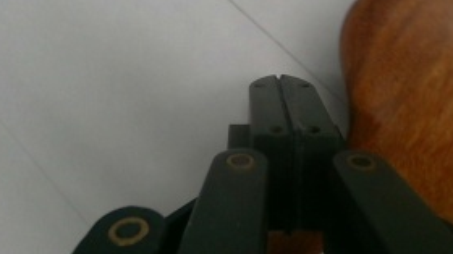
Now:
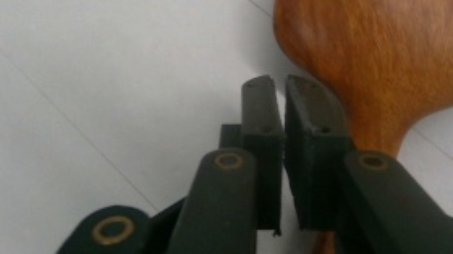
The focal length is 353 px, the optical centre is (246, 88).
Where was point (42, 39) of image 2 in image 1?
[39, 96]
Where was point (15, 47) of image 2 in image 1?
[6, 104]
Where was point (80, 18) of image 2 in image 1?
[84, 72]
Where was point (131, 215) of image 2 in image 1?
on the gripper
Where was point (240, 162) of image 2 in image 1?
on the gripper
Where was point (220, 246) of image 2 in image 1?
on the gripper
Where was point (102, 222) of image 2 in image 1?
on the gripper
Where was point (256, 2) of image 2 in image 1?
[308, 66]
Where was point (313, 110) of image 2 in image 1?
on the gripper
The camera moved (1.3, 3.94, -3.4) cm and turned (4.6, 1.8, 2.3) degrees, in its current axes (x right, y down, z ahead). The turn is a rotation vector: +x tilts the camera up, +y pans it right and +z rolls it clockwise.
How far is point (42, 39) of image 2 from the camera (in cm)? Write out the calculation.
In image 1: (39, 96)
Lens distortion: small
With the camera's turn undone = (39, 96) rotated by (-4.6, -1.8, -2.3) degrees = (24, 134)
Disparity in y = 134 - 39 = 95 px
Pixels from centre = 134 - 88 = 46 px
Depth = (focal length * move down - pixels from centre * move ahead) / disparity = (353 * 3.94 - 46 * (-3.4)) / 95 = (1390.82 - (-156.4)) / 95 = 1547.22 / 95 = 16.3 cm
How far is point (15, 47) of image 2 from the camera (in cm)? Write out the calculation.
In image 1: (6, 104)
Lens distortion: small
With the camera's turn undone = (6, 104) rotated by (-4.6, -1.8, -2.3) degrees = (-11, 143)
Disparity in y = 143 - 47 = 96 px
Pixels from centre = 143 - 88 = 55 px
Depth = (focal length * move down - pixels from centre * move ahead) / disparity = (353 * 3.94 - 55 * (-3.4)) / 96 = (1390.82 - (-187)) / 96 = 1577.82 / 96 = 16.4 cm
